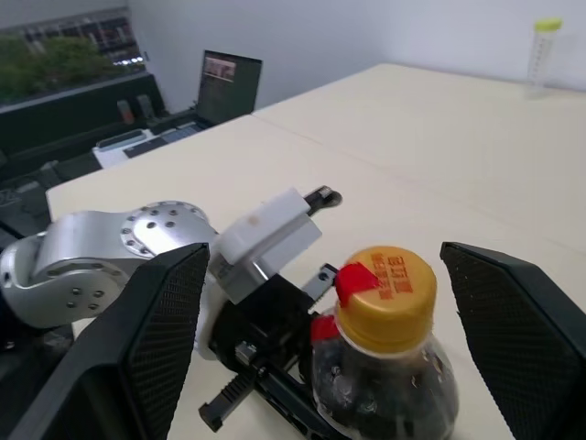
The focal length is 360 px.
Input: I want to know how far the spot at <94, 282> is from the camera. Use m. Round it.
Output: About 0.21 meters.
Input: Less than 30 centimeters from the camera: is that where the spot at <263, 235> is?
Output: Yes.
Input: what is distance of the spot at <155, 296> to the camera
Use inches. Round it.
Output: About 3 inches.
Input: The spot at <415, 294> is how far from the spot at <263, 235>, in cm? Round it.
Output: About 7 centimeters.
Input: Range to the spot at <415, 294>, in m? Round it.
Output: About 0.10 meters.
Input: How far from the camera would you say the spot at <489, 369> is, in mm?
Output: About 80 millimeters.
